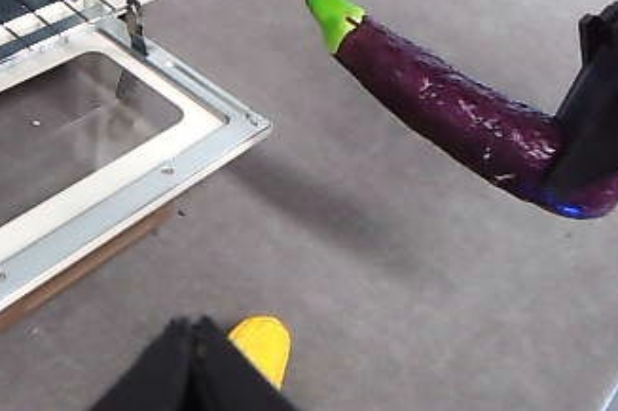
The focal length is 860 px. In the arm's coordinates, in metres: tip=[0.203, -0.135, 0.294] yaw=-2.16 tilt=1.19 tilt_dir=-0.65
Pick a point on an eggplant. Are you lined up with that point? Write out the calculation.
Eggplant: at (452, 108)
Where the gripper would land if it went straight down: below the picture
Gap right in the picture ≈ 0.138 m
Gap up in the picture ≈ 0.240 m
Picture right, in the arm's axes = (cos(yaw), sin(yaw)) = (cos(-2.16), sin(-2.16)) = (-0.556, -0.831)
Picture up, in the arm's axes = (-sin(yaw), cos(yaw)) = (0.831, -0.556)
Move = gap right × picture right + gap up × picture up = 0.138 × (-0.556, -0.831) + 0.240 × (0.831, -0.556) = (0.123, -0.248) m
Target = tip + move = (0.203, -0.135) + (0.123, -0.248) = (0.326, -0.383) m
Distance to move = √(0.123² + (-0.248)²) = 0.277 m
Lined up (within 0.02 m)? 0.277 ≥ 0.02, so no
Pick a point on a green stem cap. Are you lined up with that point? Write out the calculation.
Green stem cap: at (332, 16)
Where the gripper would land if it went straight down: below the picture
Gap right in the picture ≈ 0.089 m
Gap up in the picture ≈ 0.304 m
Picture right, in the arm's axes = (cos(yaw), sin(yaw)) = (cos(-2.16), sin(-2.16)) = (-0.556, -0.831)
Picture up, in the arm's axes = (-sin(yaw), cos(yaw)) = (0.831, -0.556)
Move = gap right × picture right + gap up × picture up = 0.089 × (-0.556, -0.831) + 0.304 × (0.831, -0.556) = (0.203, -0.243) m
Target = tip + move = (0.203, -0.135) + (0.203, -0.243) = (0.406, -0.378) m
Distance to move = √(0.203² + (-0.243)²) = 0.317 m
Lined up (within 0.02 m)? 0.317 ≥ 0.02, so no
